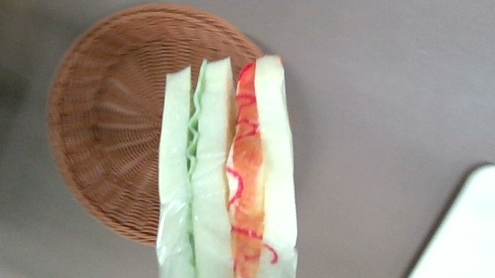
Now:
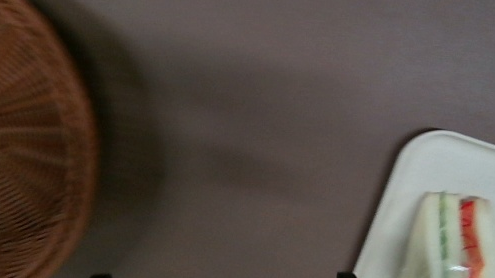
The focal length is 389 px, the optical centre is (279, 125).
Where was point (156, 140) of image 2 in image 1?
[310, 148]
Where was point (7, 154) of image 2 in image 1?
hidden
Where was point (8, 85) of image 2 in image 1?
hidden
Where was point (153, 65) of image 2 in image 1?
[318, 98]
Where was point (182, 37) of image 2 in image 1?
[343, 83]
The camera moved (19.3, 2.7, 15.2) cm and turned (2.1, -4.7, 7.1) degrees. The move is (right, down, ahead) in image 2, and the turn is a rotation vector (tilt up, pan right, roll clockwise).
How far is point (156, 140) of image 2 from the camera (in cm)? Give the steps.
In image 1: (310, 148)
Lens distortion: small
Corrected for the turn = (310, 148) rotated by (-2.1, 4.7, -7.1) degrees = (346, 157)
Shift in x = 346 - 156 = 190 px
Pixels from centre = 346 - 279 = 67 px
Depth = (focal length · move right - pixels from centre · move ahead) / shift = (389 · 19.3 - 67 · 15.2) / 190 = (7507.7 - 1018.4) / 190 = 6489.3 / 190 = 34.2 cm
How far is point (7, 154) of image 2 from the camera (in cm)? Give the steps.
In image 1: hidden, so can't triangulate
Estimated depth ≈ 34.4 cm
